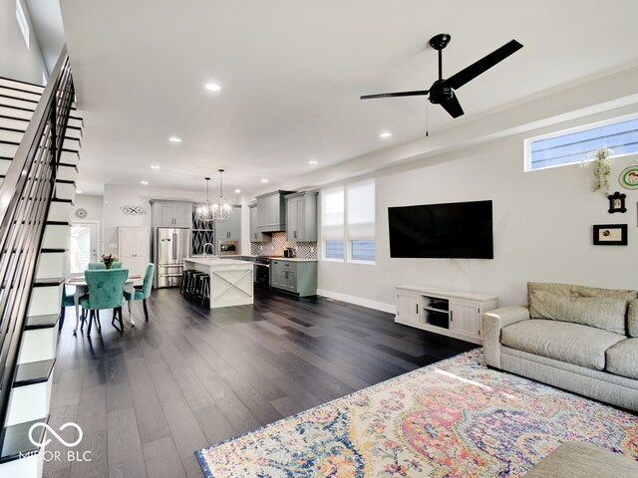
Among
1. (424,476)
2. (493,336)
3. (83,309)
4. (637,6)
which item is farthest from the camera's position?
(83,309)

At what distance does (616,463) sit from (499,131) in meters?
3.75

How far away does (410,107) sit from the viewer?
3.79 meters

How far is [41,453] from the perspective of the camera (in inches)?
65.2

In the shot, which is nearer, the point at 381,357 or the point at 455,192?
the point at 381,357

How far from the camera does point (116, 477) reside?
179cm

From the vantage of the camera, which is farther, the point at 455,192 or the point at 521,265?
the point at 455,192

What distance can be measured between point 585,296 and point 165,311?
644cm

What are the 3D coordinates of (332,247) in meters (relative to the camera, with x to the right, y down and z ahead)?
(0.32, 0.20, 7.46)

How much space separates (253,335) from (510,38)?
4.40 meters

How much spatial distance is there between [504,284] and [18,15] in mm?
7526

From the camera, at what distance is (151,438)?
2152 millimetres

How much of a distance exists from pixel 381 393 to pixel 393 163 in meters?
4.01

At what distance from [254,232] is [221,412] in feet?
25.7

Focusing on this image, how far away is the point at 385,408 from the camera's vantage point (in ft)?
8.28

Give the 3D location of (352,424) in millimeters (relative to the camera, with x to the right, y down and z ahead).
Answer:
(248, 1383, 2305)

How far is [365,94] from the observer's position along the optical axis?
3508mm

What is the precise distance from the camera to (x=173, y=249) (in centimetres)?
909

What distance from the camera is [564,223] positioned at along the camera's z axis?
3.66 metres

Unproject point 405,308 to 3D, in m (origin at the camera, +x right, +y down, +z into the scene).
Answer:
(1.39, 1.12, 5.01)

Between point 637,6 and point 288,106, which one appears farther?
point 288,106

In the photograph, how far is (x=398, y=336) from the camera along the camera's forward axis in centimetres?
441

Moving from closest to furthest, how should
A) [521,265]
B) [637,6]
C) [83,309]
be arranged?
[637,6], [521,265], [83,309]
